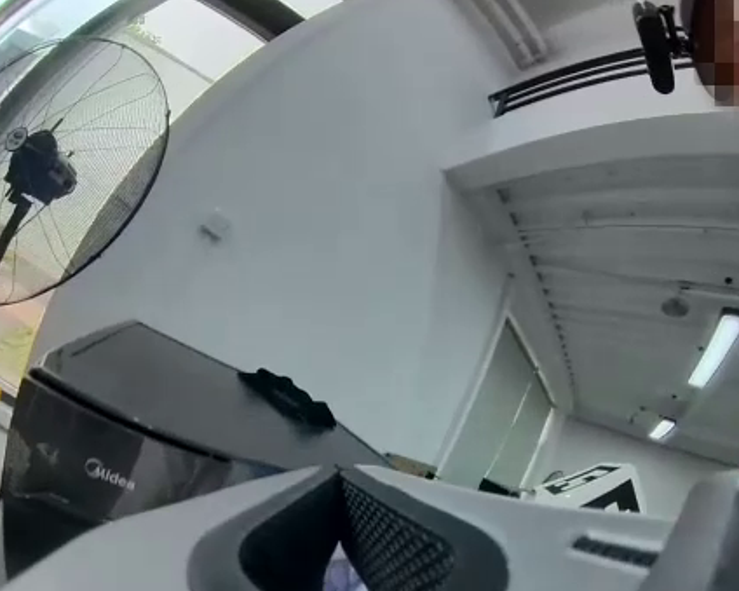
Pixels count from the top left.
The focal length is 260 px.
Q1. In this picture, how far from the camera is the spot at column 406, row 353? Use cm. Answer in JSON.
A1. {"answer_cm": 146.7}

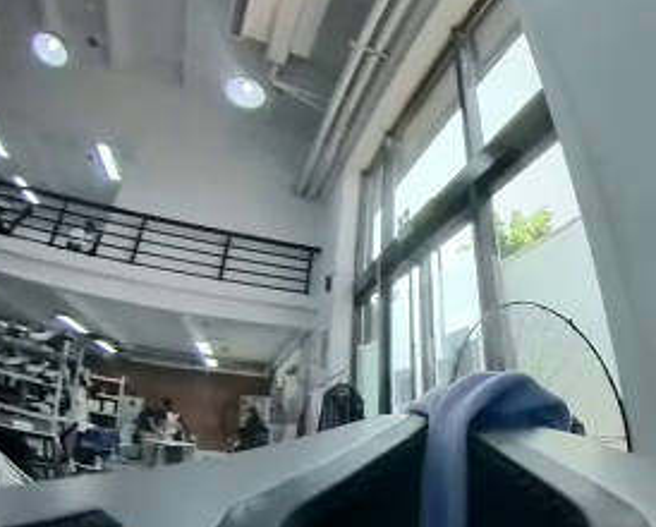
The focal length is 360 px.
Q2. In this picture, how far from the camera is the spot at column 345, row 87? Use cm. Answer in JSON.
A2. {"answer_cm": 420.3}

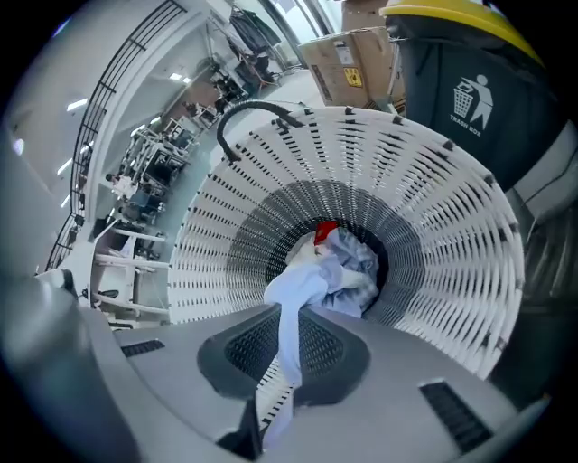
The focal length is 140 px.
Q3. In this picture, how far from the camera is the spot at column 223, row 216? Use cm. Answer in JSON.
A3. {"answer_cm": 28.5}

